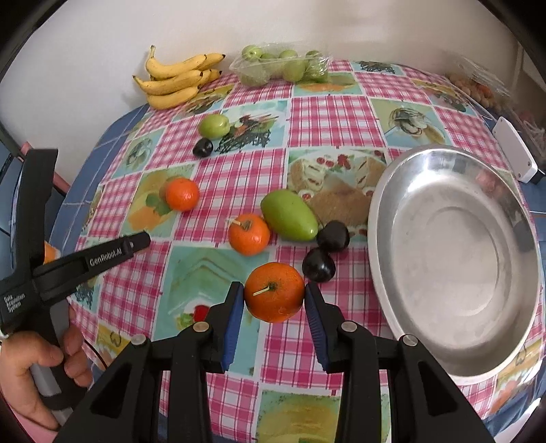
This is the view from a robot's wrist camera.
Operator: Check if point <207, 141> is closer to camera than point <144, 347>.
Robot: no
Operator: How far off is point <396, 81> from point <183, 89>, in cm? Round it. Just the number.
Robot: 46
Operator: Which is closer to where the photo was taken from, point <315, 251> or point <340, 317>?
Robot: point <340, 317>
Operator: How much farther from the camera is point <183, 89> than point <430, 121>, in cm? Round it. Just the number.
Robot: 15
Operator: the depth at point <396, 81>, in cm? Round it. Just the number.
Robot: 27
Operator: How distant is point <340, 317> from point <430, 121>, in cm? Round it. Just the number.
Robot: 32
